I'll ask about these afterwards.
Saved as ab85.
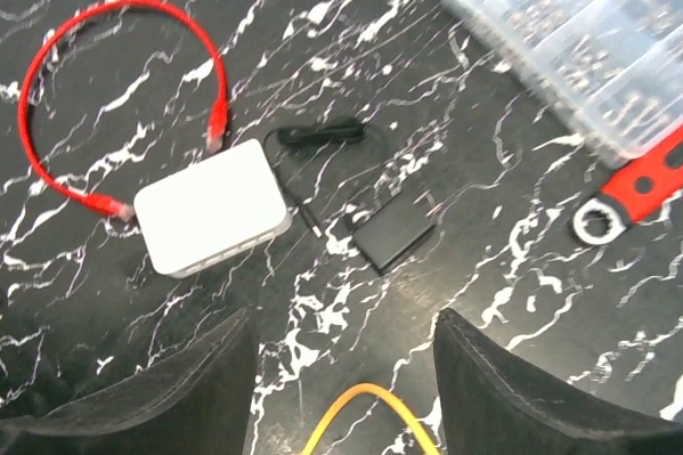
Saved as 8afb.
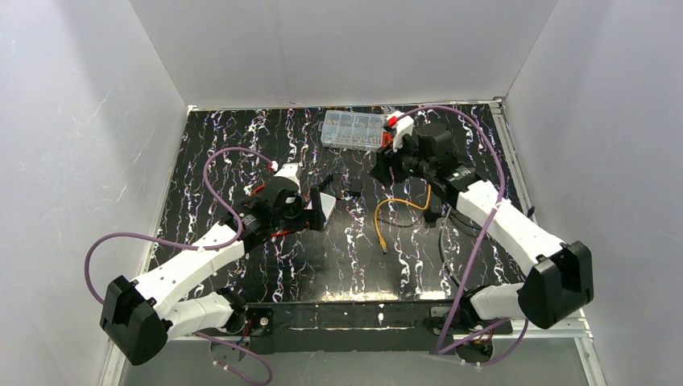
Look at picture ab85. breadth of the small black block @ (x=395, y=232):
1.9 inches
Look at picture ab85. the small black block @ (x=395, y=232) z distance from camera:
13.3 inches
